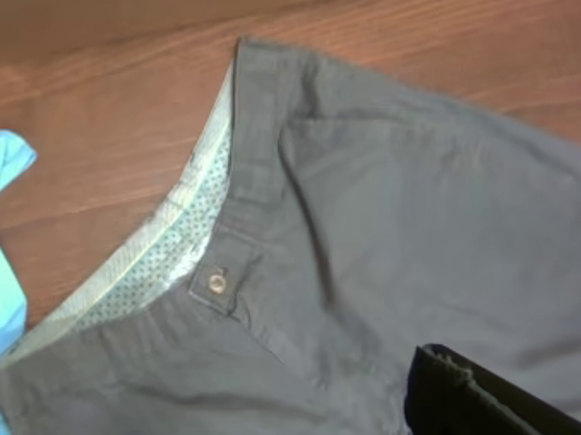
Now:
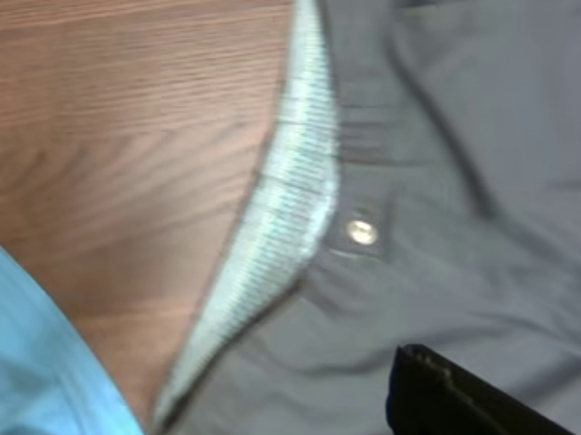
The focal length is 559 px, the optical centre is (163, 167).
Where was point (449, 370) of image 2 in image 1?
on the gripper
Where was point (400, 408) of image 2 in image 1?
on the gripper
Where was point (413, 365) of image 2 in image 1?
on the gripper
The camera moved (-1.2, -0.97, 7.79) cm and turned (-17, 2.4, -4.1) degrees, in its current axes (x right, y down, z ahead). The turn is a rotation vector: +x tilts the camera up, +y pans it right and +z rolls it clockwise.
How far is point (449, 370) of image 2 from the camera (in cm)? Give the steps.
In image 1: it moves with the camera, so can't triangulate
Estimated depth ≈ 8.0 cm
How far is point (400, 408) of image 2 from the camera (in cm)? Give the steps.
In image 1: it moves with the camera, so can't triangulate
Estimated depth ≈ 9.3 cm
